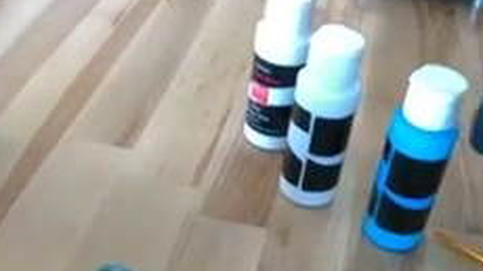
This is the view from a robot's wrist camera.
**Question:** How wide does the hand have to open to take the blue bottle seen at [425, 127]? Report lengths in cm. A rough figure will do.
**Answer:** Best guess: 3 centimeters.

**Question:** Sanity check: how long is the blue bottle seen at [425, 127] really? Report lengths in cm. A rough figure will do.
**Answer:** Best guess, 10 centimeters.

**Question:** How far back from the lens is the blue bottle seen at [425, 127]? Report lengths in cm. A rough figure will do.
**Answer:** Maybe 32 centimeters.

